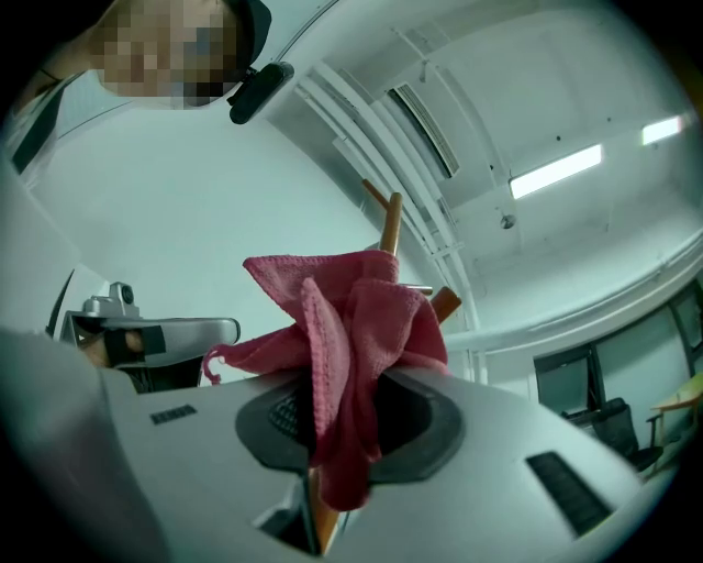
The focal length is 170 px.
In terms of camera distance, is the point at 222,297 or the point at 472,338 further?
the point at 472,338

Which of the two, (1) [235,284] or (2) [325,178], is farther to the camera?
(2) [325,178]

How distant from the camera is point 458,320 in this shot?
6.036 ft

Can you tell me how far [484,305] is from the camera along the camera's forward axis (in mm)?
1701

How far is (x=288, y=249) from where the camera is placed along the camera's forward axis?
0.753 meters

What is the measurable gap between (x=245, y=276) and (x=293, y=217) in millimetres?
423

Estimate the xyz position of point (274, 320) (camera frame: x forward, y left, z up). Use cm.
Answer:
(60.9, 30.3, -16.1)

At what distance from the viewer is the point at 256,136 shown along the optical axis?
31.00 inches

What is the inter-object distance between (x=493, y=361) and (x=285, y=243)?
236.0 cm

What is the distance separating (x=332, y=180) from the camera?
1.206m

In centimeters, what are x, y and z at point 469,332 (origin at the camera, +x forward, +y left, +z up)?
(145.2, -122.9, -54.6)

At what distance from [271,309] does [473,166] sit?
2023 mm

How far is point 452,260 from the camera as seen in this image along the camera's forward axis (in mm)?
1693

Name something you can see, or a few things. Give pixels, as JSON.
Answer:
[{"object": "cloth", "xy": [341, 341]}, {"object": "pole", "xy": [390, 225]}]

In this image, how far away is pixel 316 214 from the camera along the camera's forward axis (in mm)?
960

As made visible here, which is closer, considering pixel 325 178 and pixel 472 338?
pixel 325 178

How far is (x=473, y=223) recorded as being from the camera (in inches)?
65.52

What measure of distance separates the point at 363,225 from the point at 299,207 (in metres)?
0.576
